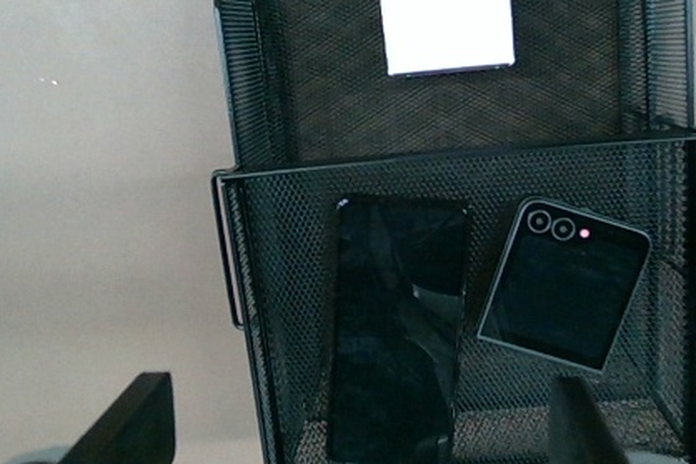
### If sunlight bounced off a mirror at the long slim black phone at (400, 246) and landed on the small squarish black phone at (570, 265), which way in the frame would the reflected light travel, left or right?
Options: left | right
right

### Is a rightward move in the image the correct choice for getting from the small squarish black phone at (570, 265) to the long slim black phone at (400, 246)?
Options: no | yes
no

